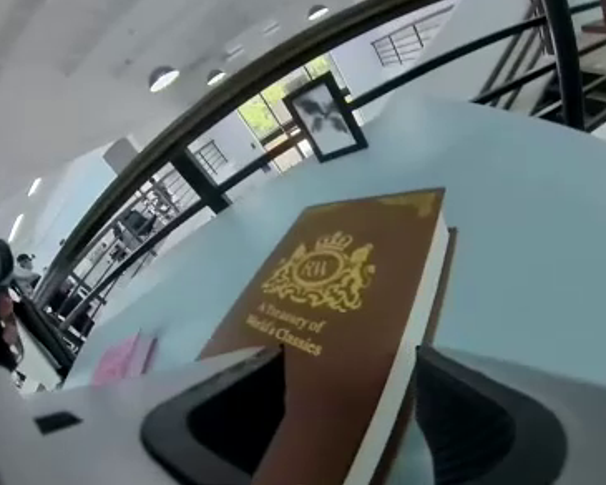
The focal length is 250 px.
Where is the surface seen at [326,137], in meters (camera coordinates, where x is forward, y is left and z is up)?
(0.451, -0.041, 0.202)

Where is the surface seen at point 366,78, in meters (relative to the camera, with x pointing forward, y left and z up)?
(5.671, -1.554, 4.347)

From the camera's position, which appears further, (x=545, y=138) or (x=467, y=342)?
(x=545, y=138)

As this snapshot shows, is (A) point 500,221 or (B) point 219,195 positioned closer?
(A) point 500,221

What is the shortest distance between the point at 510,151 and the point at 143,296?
2.540 ft

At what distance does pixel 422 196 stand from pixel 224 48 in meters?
6.785

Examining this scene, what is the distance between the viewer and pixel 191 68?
16.591 feet

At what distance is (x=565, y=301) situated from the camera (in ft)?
0.323

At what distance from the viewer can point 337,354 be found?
131mm

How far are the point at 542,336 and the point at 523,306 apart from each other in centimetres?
2.3

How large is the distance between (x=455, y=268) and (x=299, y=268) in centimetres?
11.9

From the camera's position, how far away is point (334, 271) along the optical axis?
16.1cm

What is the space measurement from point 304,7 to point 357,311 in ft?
22.658

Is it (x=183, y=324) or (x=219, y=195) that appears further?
(x=219, y=195)

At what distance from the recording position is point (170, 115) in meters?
5.545

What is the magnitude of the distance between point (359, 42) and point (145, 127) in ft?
18.263

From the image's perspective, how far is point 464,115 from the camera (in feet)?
1.031

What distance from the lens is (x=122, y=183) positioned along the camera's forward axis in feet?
2.389

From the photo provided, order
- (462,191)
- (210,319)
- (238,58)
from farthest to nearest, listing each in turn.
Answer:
(238,58)
(210,319)
(462,191)

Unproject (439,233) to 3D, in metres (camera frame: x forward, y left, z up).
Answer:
(0.145, -0.087, 0.005)

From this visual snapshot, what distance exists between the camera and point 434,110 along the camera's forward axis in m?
0.386

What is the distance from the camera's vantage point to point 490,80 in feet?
5.256

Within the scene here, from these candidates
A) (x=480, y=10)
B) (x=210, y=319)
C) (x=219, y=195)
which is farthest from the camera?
(x=480, y=10)
